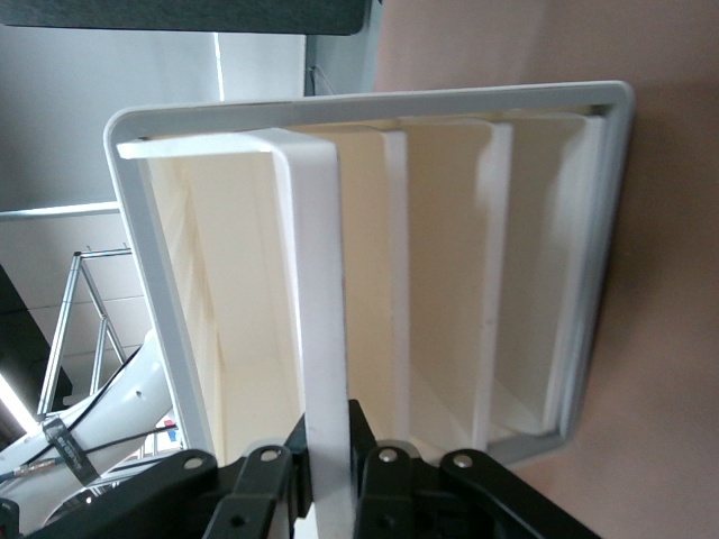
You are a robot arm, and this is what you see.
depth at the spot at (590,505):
354 mm
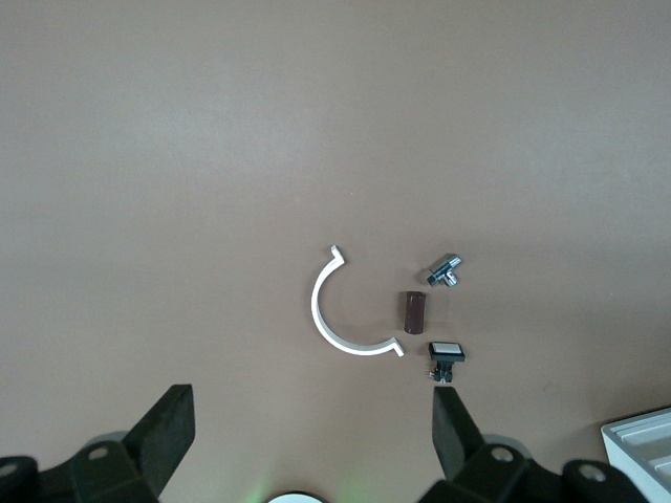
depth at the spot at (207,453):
703 mm
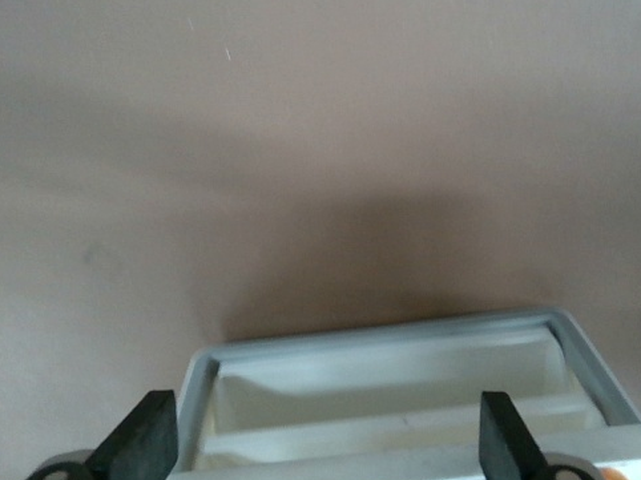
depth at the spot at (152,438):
138 mm
